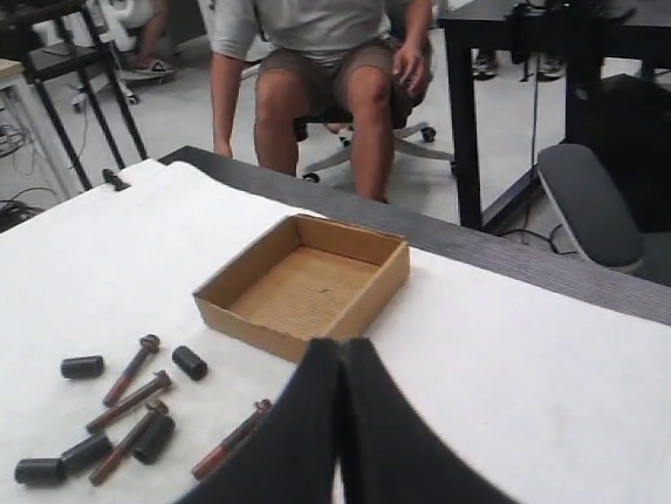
1. Tell me the distance from the camera to the spot at (669,458). Tell me briefly.
Roughly 0.39 m from the viewpoint.
2. Distance of the spot at (47,8) from the lens? Tell me briefly.
About 1.93 m from the camera.
3. Is it the case that the spot at (157,476) is closer to the camera than the spot at (511,308)?
Yes
4. The spot at (542,204) is less than 3 m from camera, true?
Yes
